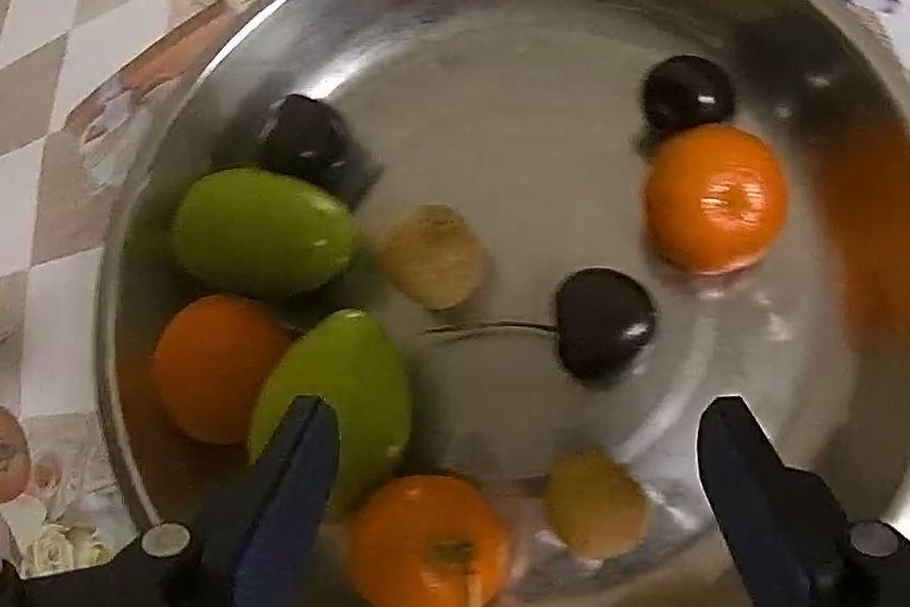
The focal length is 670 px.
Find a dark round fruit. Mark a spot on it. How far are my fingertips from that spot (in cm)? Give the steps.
Where the fingertips would meet: pixel (518, 419), depth ≈ 12.9 cm
Dark round fruit: pixel (688, 89), depth ≈ 17.0 cm
Forward = object depth - fingertip depth = 17.0 - 12.9 = 4.1 cm
Right of the fingertips ≈ 4.5 cm
Down from the fingertips ≈ -7.5 cm
Total distance = sqrt(forward^2 + right^2 + down^2) = sqrt(4.1^2 + 4.5^2 + (-7.5)^2) = 9.7 cm
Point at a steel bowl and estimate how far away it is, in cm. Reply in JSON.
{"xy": [483, 46], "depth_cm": 21.1}
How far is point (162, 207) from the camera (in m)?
0.186
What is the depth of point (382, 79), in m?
0.213
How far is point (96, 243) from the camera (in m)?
0.217
